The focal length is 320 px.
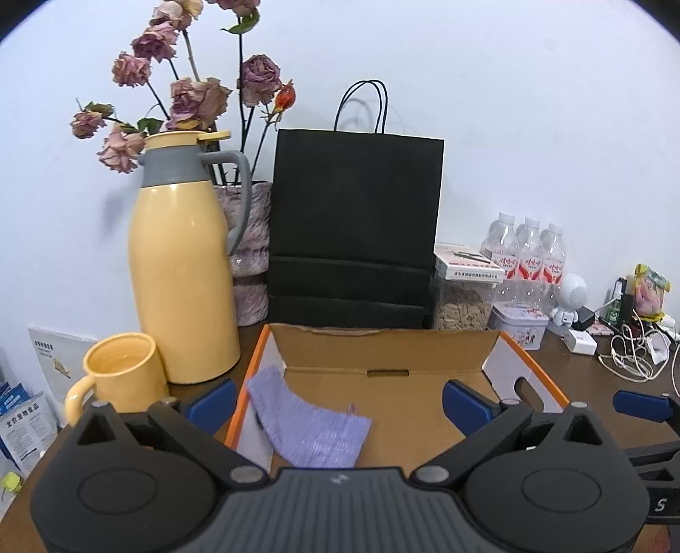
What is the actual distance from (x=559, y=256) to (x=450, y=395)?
1.905ft

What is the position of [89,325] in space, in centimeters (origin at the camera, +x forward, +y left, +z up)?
(67.9, 70.2, -5.2)

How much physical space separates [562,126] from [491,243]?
12.80 inches

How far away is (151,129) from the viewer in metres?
0.373

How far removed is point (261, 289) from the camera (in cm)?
53.2

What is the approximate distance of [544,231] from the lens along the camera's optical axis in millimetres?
549

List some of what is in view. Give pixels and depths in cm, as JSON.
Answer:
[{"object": "purple cloth", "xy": [307, 427], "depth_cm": 31.5}, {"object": "yellow thermos", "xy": [183, 272], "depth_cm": 32.7}, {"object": "yellow mug", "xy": [122, 378], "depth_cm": 26.4}, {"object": "black paper bag", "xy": [355, 229], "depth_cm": 46.7}, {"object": "open cardboard box", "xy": [383, 346], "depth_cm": 41.2}]

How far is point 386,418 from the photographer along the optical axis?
34.8 cm

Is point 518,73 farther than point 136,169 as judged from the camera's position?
No

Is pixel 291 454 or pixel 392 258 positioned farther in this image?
pixel 392 258

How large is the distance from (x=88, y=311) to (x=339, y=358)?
2.410ft

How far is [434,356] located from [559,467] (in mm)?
379

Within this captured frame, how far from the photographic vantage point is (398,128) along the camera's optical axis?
49.7 centimetres

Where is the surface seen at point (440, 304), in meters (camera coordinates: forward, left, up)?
(0.498, -0.164, 0.004)

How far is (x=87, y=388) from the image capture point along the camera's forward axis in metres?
0.244

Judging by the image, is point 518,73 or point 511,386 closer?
point 511,386

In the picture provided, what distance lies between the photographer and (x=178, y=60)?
0.427 metres

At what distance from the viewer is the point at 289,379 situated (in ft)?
1.320
